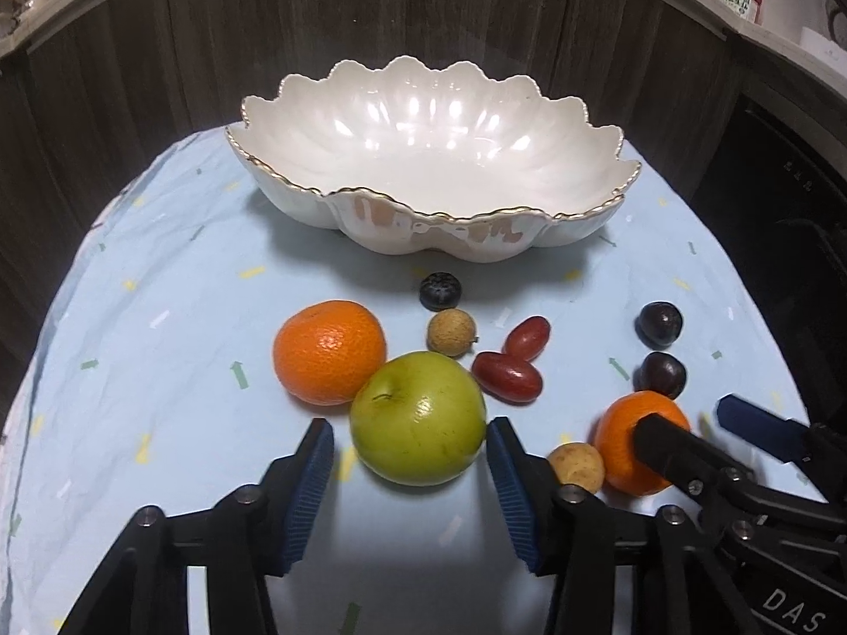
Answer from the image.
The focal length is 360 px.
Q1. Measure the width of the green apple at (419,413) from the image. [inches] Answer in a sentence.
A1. The green apple at (419,413) is roughly 1.7 in across.

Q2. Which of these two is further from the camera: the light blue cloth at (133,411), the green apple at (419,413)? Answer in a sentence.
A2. As for the light blue cloth at (133,411) and the green apple at (419,413), the farther away is the light blue cloth.

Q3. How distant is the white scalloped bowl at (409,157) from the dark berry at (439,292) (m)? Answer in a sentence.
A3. The real-world distance between the dark berry at (439,292) and the white scalloped bowl at (409,157) is approximately 0.160 m.

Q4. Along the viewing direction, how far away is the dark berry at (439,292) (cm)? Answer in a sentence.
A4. Looking through the camera, the dark berry at (439,292) is about 18.0 cm away.

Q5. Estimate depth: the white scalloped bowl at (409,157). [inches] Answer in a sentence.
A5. From the viewpoint of this photo, the white scalloped bowl at (409,157) is 10.9 in away.

